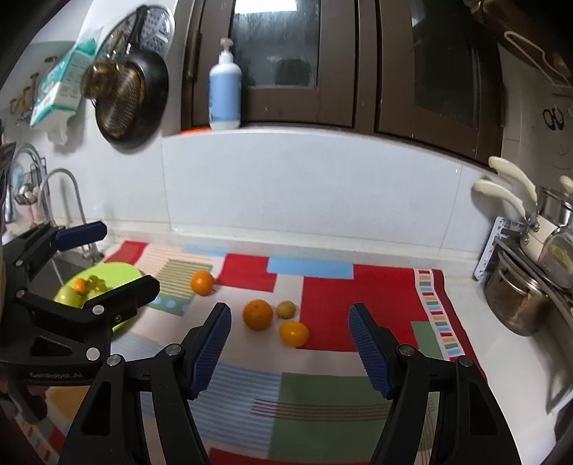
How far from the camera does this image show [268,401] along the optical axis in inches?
7.63

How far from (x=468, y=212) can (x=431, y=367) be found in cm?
44.1

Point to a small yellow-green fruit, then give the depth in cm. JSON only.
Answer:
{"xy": [287, 309], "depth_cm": 29.8}

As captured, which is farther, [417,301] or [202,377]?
[417,301]

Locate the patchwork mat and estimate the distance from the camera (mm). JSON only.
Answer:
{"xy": [322, 393], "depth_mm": 203}

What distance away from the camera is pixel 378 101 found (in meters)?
0.338

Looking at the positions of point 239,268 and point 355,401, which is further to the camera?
point 239,268

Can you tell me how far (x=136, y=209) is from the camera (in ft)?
1.410

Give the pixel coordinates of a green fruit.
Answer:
(68,295)

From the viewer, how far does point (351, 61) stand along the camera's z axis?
11.86 inches

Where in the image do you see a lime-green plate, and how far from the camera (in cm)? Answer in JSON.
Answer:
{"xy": [118, 270], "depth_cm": 34.1}

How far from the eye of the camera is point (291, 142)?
1.106 ft

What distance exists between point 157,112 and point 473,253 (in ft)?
2.426

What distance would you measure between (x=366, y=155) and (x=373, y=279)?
0.713 feet

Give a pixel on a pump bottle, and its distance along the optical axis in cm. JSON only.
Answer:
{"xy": [225, 93], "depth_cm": 30.8}

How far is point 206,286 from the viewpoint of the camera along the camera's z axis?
0.323 meters

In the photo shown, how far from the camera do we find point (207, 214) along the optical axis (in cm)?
41.9

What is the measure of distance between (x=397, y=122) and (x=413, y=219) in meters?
0.196

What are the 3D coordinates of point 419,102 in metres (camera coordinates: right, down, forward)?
(0.262, -0.290, 0.317)

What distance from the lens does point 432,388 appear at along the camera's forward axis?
0.060 metres

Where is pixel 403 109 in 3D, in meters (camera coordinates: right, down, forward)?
(0.225, -0.270, 0.331)

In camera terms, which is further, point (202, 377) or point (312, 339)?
point (312, 339)
